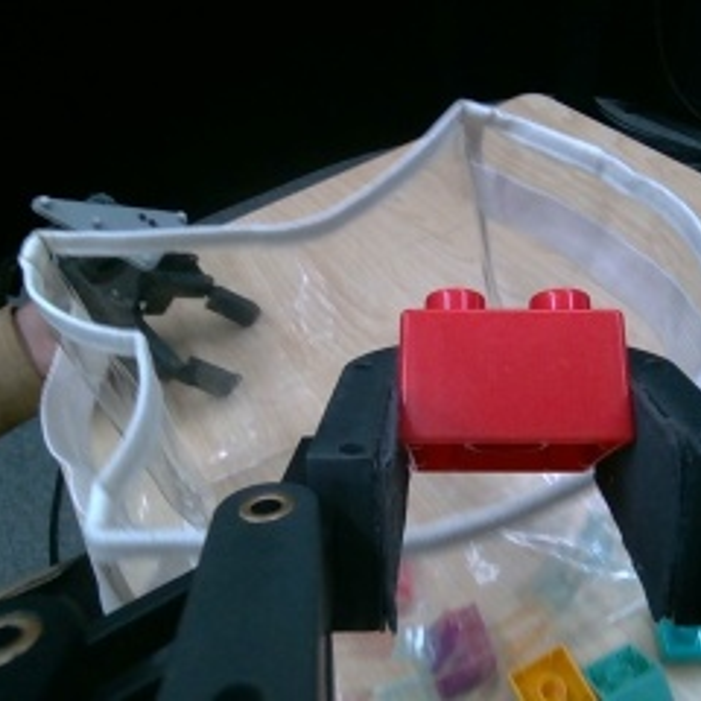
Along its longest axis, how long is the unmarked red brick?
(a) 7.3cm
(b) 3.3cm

b

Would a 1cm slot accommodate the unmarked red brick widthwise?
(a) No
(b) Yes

a

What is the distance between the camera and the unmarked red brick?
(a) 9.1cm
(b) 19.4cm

a

